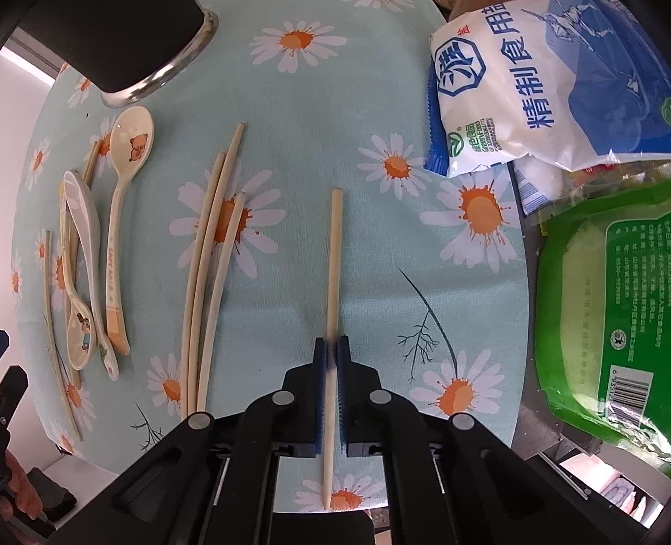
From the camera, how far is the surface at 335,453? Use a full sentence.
From where the picture was taken, the surface at 335,453 is about 12.7 cm away.
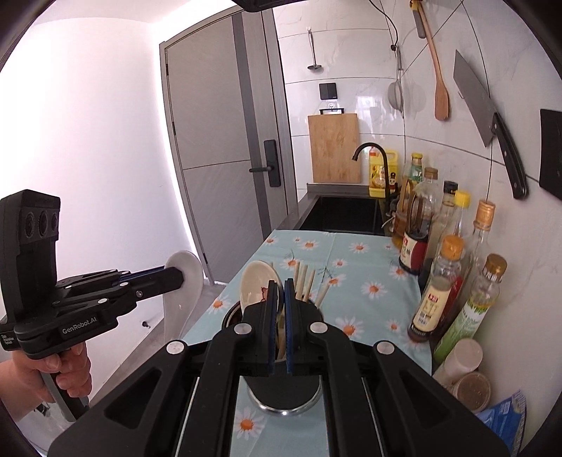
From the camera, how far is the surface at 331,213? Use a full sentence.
From where the picture was taken, the surface at 331,213 is about 109.9 cm away.
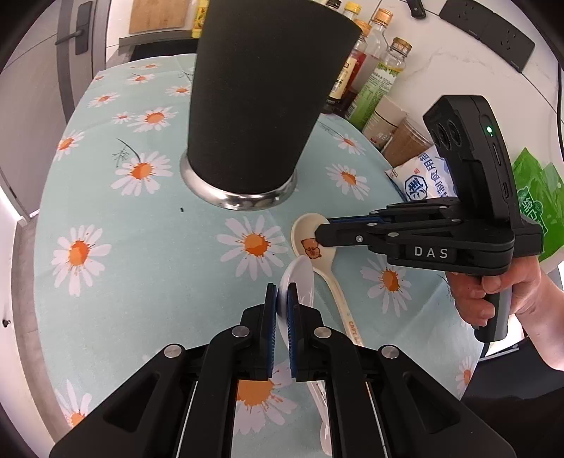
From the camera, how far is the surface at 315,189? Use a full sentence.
From where the picture was taken, the surface at 315,189 is about 22.3 cm away.
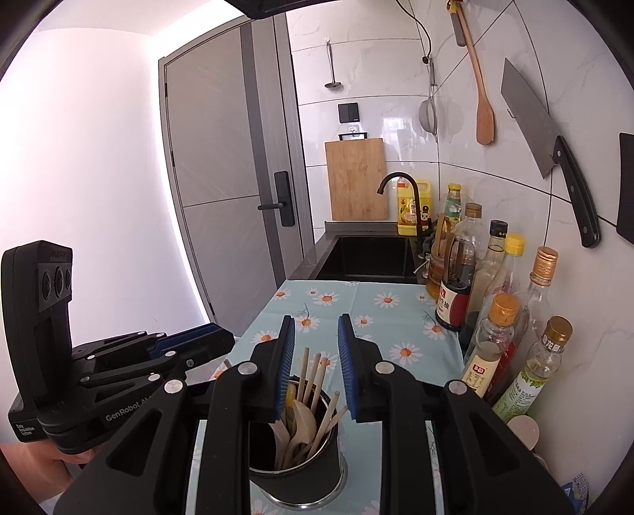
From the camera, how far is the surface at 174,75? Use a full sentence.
From where the picture was taken, the surface at 174,75 is about 98.3 cm away.
